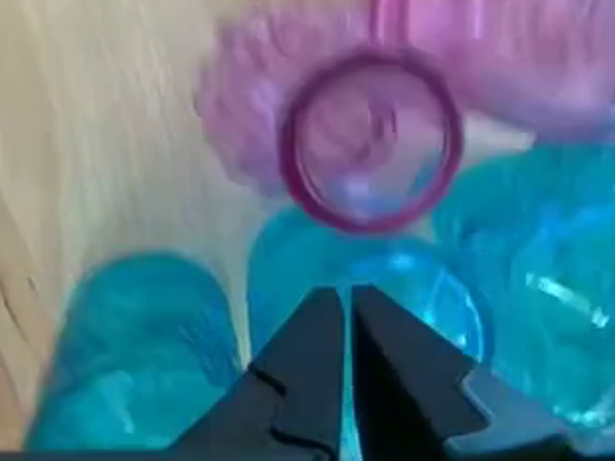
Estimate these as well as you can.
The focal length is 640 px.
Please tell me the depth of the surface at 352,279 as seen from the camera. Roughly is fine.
19 cm.
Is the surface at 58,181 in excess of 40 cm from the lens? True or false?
False.
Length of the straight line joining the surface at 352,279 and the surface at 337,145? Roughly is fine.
7 cm.
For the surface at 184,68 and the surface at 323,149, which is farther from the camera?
The surface at 184,68.
